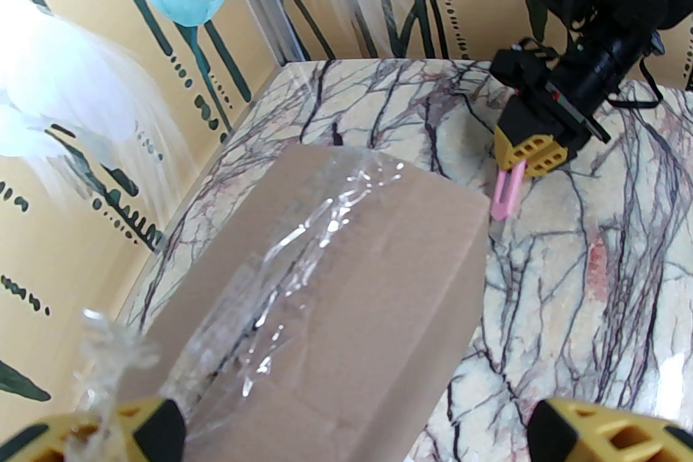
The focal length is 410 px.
side-to-side offset of the pink cutter from fingertips
Give it in mm.
right by 156
How much approach distance remains between the fingertips and the pink cutter? Give it in mm.
264
Report fingertip-to-box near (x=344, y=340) range. Give it in mm.
78
